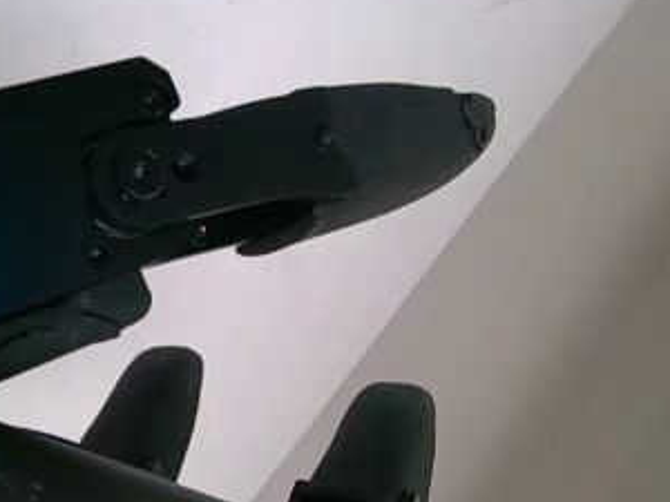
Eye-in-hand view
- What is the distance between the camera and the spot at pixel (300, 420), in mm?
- Maybe 700 mm.
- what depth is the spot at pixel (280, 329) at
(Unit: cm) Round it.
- Approximately 58 cm.
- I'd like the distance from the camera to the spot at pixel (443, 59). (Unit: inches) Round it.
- Looks like 23 in.
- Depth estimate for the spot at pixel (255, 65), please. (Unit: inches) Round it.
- I'd estimate 16 in.
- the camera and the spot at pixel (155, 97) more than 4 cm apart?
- Yes.
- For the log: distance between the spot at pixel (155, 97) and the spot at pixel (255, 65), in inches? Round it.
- Close to 13 in.
